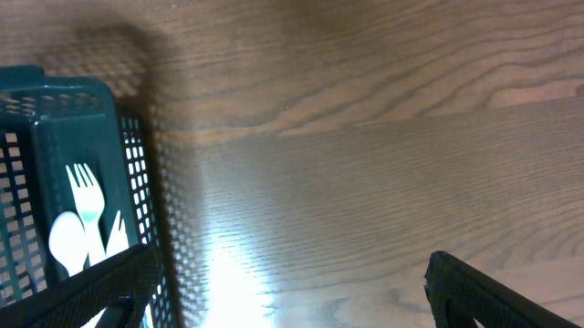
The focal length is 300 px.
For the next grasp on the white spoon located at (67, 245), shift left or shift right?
left

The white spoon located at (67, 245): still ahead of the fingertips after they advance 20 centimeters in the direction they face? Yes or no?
no

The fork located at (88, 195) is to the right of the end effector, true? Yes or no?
no

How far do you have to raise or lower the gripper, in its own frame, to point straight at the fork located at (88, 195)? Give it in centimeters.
7.0 down

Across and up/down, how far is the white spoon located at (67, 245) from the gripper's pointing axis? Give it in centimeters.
20.6 to the left; 11.1 down

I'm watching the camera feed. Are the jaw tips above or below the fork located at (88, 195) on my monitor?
below

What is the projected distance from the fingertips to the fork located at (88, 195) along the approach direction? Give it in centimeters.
16.3

